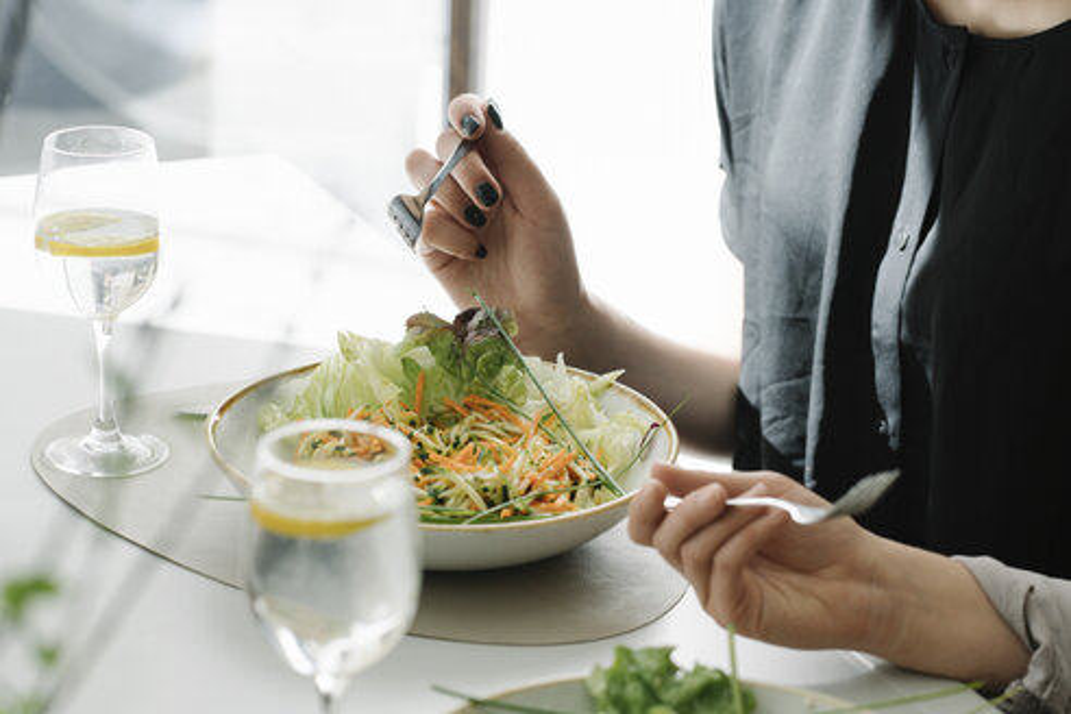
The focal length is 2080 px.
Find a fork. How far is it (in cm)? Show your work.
Location: (836, 508)
Opposite edges: (728, 503), (895, 479)
Size in pixels = √((895 - 728)² + (503 - 479)²) = 169 px
Real size ≈ 7.9 cm
Distance = focal length · real size / size in pixels = 2080 · 7.9 / 169 = 97.2 cm
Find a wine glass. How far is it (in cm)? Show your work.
Location: (99, 266)
Opposite edges: (94, 127), (107, 475)
Size in pixels = √((107 - 94)² + (475 - 127)²) = 348 px
Real size ≈ 20.6 cm
Distance = focal length · real size / size in pixels = 2080 · 20.6 / 348 = 123.1 cm
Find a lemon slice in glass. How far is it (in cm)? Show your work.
Location: (310, 523)
Opposite edges: (253, 519), (382, 521)
Size in pixels = √((382 - 253)² + (521 - 519)²) = 129 px
Real size ≈ 5.1 cm
Distance = focal length · real size / size in pixels = 2080 · 5.1 / 129 = 82.2 cm
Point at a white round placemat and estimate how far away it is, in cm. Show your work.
Location: (449, 599)
Opposite edges: (31, 456), (665, 612)
Size in pixels = √((665 - 31)² + (612 - 456)²) = 653 px
Real size ≈ 36.2 cm
Distance = focal length · real size / size in pixels = 2080 · 36.2 / 653 = 115.3 cm
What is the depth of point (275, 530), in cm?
83.2
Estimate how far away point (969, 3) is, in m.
1.43
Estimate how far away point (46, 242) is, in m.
1.21
